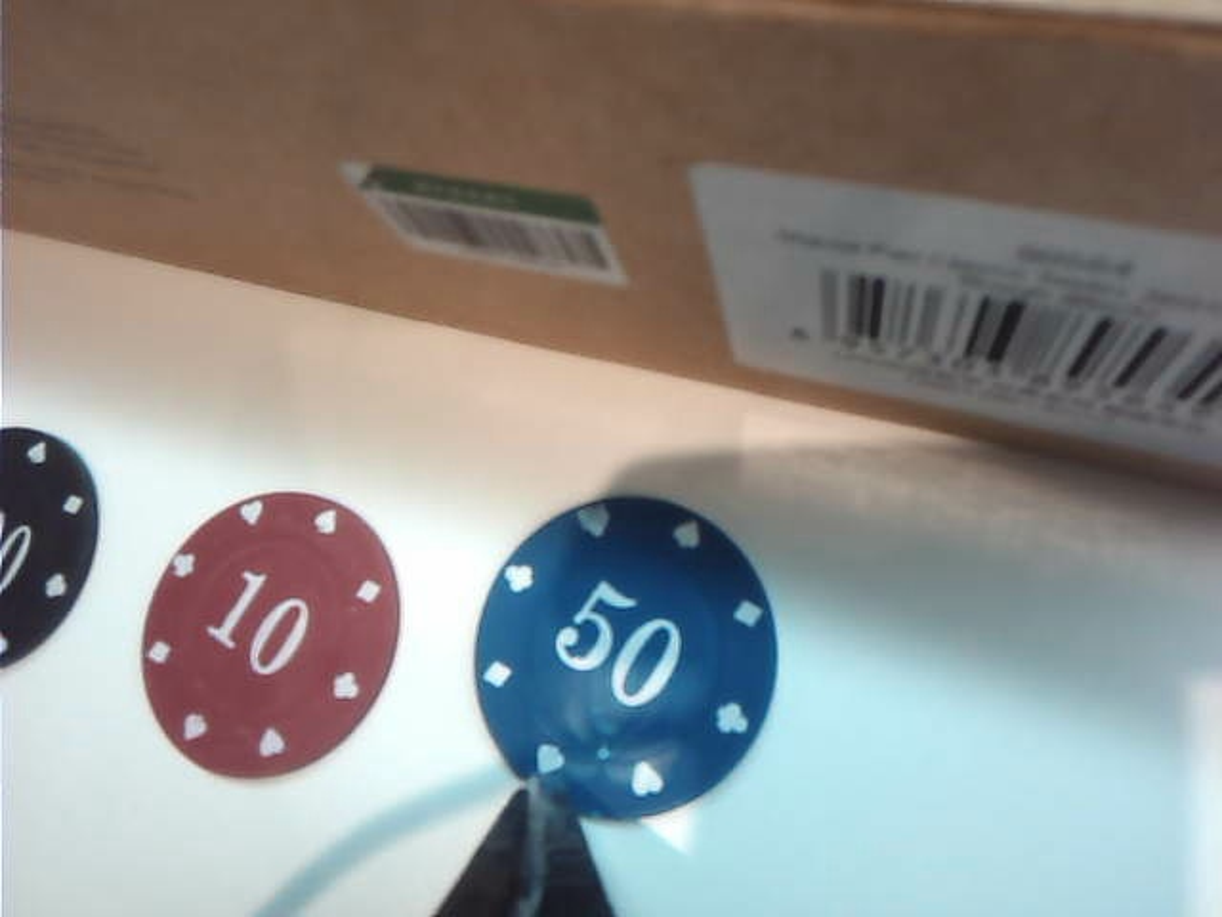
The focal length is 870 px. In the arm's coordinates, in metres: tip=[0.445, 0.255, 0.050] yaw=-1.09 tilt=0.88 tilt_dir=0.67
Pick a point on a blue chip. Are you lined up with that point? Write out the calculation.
Blue chip: pixel (627, 656)
Where the gripper would land if lowered straight down: (568, 788)
Error right in the image ≈ 0.008 m
Error up in the image ≈ 0.015 m
Image right, in the arm's axes = (cos(yaw), sin(yaw)) = (cos(-1.09), sin(-1.09)) = (0.462, -0.887)
Image up, in the arm's axes = (-sin(yaw), cos(yaw)) = (0.887, 0.462)
Move = error right × image right + error up × image up = 0.008 × (0.462, -0.887) + 0.015 × (0.887, 0.462) = (0.017, 0.000) m
Goal = tip + move = (0.445, 0.255) + (0.017, 0.000) = (0.462, 0.255) m
Length of the move = √(0.017² + 0.000²) = 0.017 m
Lined up (within 0.02 m)? 0.017 < 0.02, so yes
